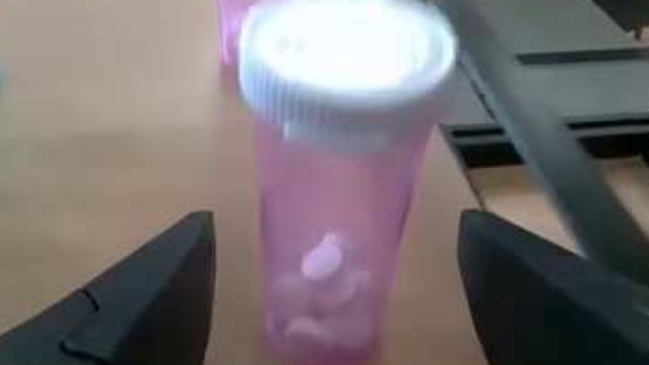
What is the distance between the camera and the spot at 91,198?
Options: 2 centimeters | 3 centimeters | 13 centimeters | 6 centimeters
13 centimeters
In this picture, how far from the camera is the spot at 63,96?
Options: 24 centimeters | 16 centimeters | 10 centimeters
16 centimeters
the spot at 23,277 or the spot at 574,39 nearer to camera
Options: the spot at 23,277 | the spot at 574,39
the spot at 23,277
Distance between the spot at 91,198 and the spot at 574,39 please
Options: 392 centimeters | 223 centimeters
223 centimeters
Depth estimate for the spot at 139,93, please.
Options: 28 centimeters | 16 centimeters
16 centimeters
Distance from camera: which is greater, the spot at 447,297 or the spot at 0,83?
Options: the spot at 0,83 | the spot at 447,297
the spot at 0,83
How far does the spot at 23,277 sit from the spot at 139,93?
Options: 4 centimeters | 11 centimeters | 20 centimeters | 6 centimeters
6 centimeters
